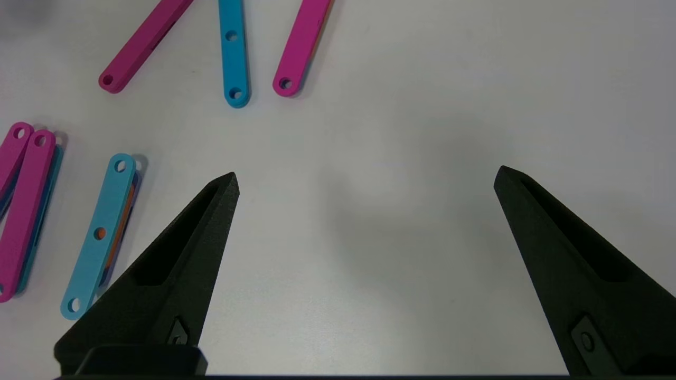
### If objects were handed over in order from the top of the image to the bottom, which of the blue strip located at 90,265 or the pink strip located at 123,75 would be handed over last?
The blue strip.

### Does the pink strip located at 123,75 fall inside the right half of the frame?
No.

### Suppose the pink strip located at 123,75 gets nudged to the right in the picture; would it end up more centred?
Yes.

